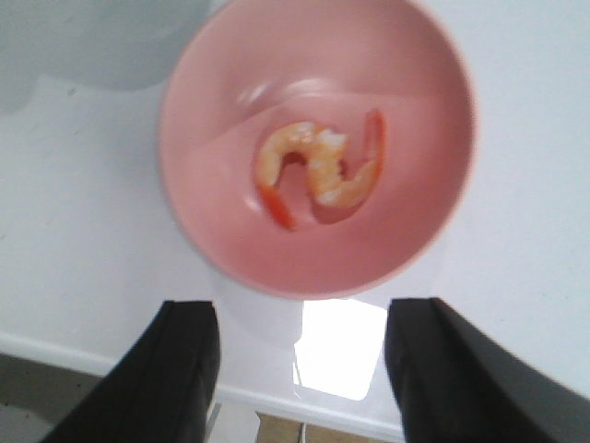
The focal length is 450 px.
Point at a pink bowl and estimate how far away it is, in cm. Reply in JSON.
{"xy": [271, 64], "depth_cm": 22.7}
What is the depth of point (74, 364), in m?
0.26
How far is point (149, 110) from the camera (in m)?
0.25
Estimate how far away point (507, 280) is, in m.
0.26
